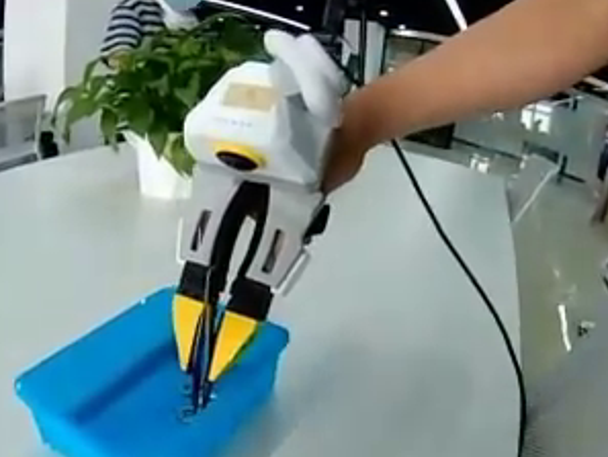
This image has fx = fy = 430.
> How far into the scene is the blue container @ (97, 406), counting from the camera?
The camera is 27.2 cm from the blue container @ (97, 406).
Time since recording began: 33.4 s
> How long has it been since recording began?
33.4 seconds
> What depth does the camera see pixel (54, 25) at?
257.6 cm from the camera.
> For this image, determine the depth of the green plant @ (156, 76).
The depth is 64.3 cm.
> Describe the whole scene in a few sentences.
A person's arm reaches in from the right, holding a white hand-held gripper with yellow tips over a blue plastic bin on a pale table. A leafy potted plant stands on the table behind it. The background looks like a bright indoor space with a shiny floor, and someone in a striped top is partly visible.
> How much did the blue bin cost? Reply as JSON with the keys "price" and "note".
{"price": null, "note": "The price can't be told from the photo."}
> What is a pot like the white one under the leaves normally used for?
It is normally used to hold soil and a growing plant.
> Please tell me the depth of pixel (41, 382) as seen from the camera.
Maybe 23.6 cm.
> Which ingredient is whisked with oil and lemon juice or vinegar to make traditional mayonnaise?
Egg yolk
